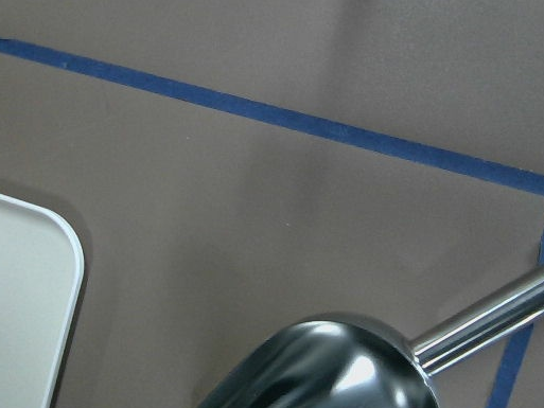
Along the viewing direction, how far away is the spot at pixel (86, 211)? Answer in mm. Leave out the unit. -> 293
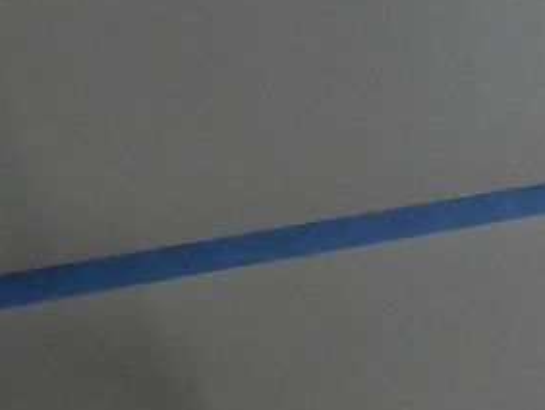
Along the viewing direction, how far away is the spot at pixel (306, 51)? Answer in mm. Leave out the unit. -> 290
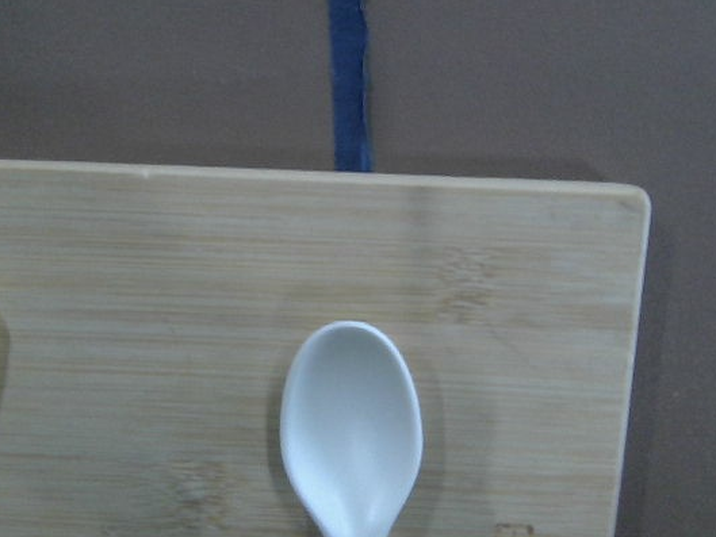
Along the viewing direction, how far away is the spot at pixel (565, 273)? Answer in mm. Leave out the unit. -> 150
